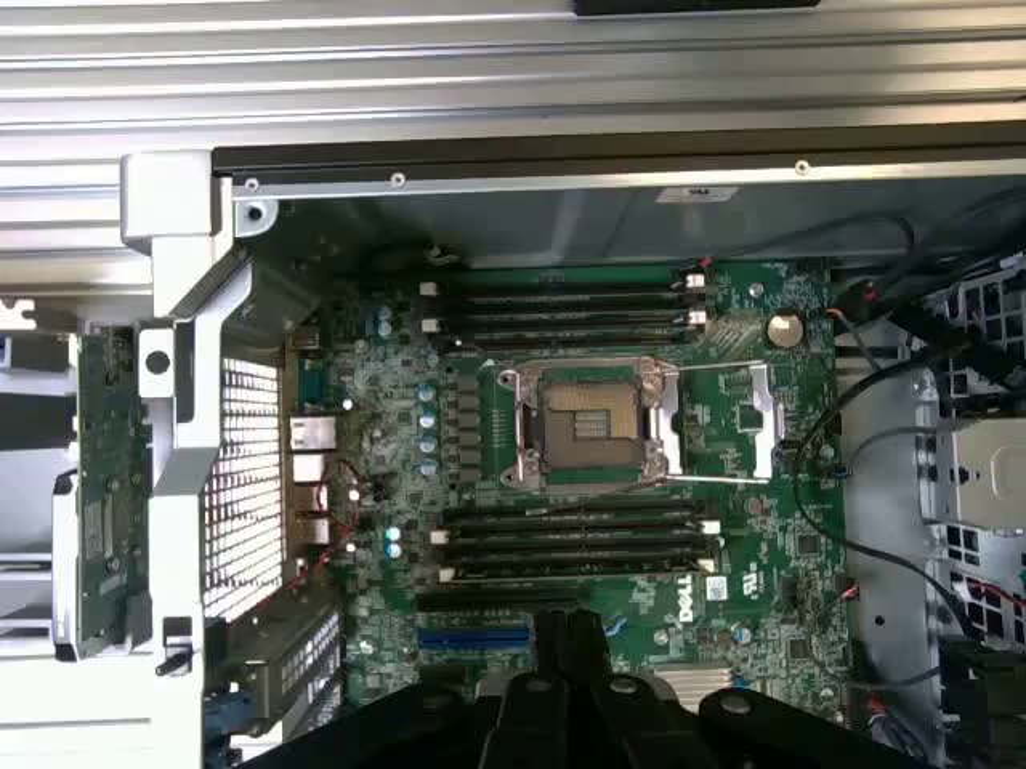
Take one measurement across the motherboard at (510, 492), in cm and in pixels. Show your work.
True span ≈ 27.2 cm
Edges: (302, 492), (791, 492)
Span in the image = 791 − 302 = 489 px
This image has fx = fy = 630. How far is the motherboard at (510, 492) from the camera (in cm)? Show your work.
Depth = focal length × true span ÷ span in the image = 630 × 27.2 ÷ 489 = 35.0 cm
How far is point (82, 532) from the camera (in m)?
0.29
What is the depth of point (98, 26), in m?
0.40
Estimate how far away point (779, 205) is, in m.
0.26
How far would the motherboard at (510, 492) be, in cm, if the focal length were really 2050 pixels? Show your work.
Depth = focal length × true span ÷ span in the image = 2050 × 27.2 ÷ 489 = 114.0 cm
